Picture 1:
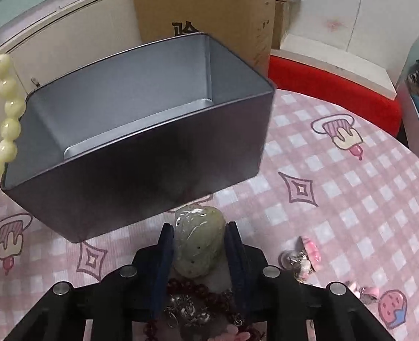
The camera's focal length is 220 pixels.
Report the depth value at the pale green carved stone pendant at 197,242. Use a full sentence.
In camera coordinates, the pale green carved stone pendant at 197,242 has a depth of 11.3 centimetres.
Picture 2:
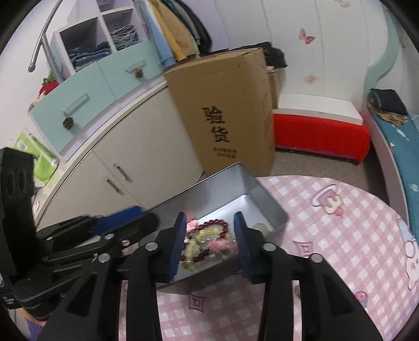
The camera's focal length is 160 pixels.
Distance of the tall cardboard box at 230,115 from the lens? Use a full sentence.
The distance between the camera and the tall cardboard box at 230,115 comes out to 72.6 centimetres.
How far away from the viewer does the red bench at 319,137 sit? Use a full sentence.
The red bench at 319,137 lies at roughly 90.8 centimetres from the camera.
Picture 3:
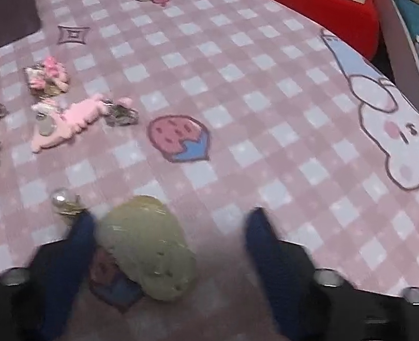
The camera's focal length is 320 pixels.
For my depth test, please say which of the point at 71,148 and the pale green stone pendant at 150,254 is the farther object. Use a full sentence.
Looking at the point at 71,148 and the pale green stone pendant at 150,254, the one further back is the point at 71,148.
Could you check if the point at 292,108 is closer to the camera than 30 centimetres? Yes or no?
Yes
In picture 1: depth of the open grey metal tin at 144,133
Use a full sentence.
From where the picture was taken, the open grey metal tin at 144,133 is about 8.7 centimetres away.
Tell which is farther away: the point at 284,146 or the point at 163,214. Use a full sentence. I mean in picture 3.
Of the point at 284,146 and the point at 163,214, the one with the larger depth is the point at 284,146.
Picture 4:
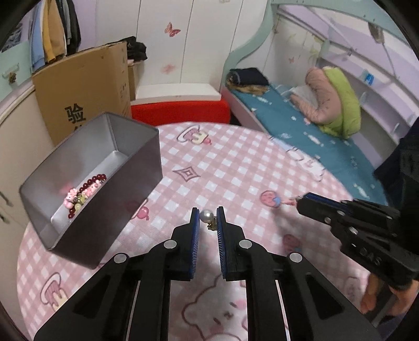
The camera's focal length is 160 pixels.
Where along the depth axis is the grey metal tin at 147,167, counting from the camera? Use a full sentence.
The grey metal tin at 147,167 is at a depth of 15.0 centimetres.
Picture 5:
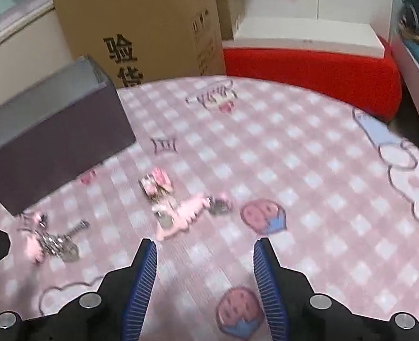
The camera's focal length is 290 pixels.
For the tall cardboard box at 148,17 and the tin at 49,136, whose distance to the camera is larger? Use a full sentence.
Of the tall cardboard box at 148,17 and the tin at 49,136, the one with the larger depth is the tall cardboard box.
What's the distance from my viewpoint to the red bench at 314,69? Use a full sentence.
The red bench at 314,69 is at a depth of 108.7 centimetres.
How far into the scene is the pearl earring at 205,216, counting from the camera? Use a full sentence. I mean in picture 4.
Along the camera's viewing axis, the pearl earring at 205,216 is 12.8 centimetres out.
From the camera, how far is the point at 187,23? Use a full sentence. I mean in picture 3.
The camera depth at the point at 187,23 is 20.0 centimetres.
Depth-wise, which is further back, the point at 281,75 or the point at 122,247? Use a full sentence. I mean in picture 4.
Of the point at 281,75 and the point at 122,247, the one sitting further away is the point at 281,75.
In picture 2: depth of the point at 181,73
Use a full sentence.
The point at 181,73 appears at a camera distance of 63.4 centimetres.
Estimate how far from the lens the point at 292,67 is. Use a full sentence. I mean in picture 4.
The estimated depth of the point at 292,67 from the camera is 130.8 centimetres.
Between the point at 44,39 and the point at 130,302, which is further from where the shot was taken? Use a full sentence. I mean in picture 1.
Ranking the point at 130,302 and the point at 44,39 by depth, the farther comes out as the point at 44,39.
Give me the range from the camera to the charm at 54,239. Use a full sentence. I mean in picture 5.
The range from the camera to the charm at 54,239 is 20.4 centimetres.
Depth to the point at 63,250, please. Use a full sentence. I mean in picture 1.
The range from the camera to the point at 63,250 is 12.2 centimetres.
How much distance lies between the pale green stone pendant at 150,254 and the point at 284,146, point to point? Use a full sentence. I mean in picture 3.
As the crow flies, the pale green stone pendant at 150,254 to the point at 284,146 is 8.2 centimetres.
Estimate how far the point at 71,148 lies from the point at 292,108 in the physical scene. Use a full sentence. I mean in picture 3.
The straight-line distance between the point at 292,108 and the point at 71,148 is 11.6 centimetres.
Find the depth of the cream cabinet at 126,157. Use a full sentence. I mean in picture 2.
The distance from the camera to the cream cabinet at 126,157 is 64.5 centimetres.
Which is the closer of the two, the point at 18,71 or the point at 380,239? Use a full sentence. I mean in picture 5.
Looking at the point at 18,71 and the point at 380,239, the camera sits closer to the point at 380,239.
